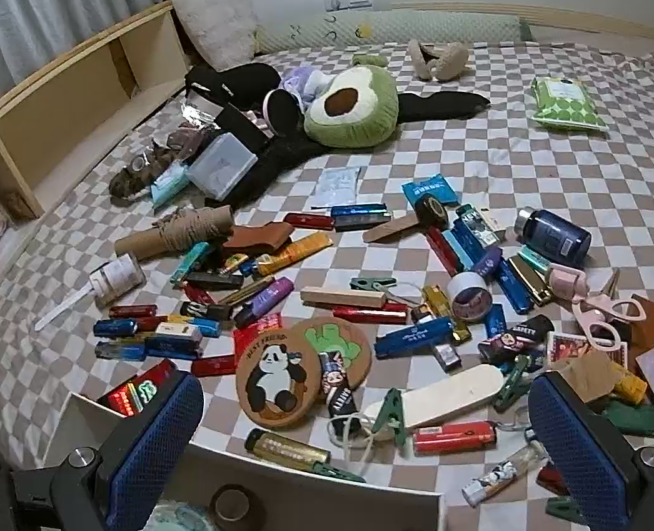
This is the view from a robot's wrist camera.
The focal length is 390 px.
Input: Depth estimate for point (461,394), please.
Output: 31.7cm
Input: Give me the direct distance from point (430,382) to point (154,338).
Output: 32.5cm
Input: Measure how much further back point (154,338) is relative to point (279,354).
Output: 6.6cm
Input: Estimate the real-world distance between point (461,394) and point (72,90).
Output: 129.0cm
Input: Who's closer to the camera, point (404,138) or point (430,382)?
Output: point (430,382)
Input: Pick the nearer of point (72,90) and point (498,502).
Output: point (498,502)
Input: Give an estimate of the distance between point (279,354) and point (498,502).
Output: 24.4cm
